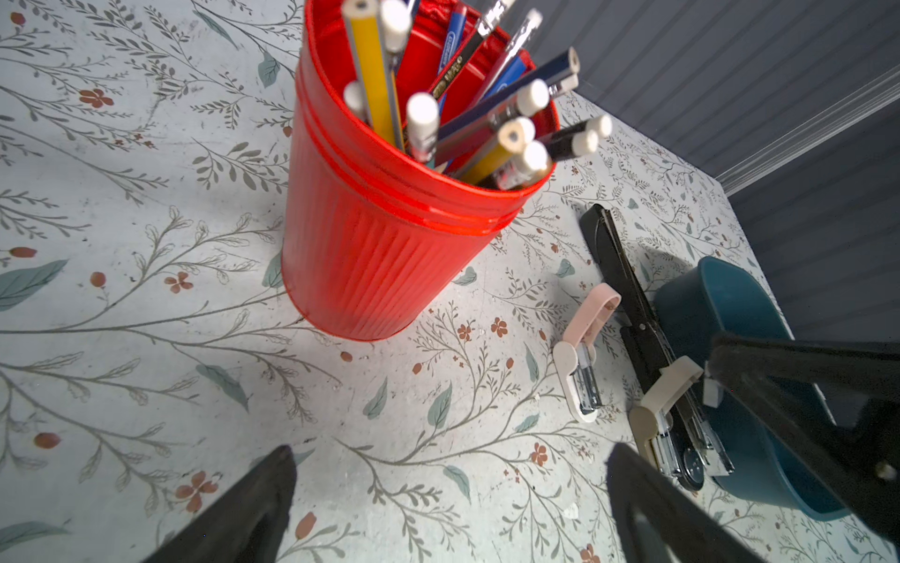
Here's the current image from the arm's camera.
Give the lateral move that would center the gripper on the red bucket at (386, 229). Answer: 0.8 inches left
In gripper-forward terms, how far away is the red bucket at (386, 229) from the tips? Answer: 1.8 inches
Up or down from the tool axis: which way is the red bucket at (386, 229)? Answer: up
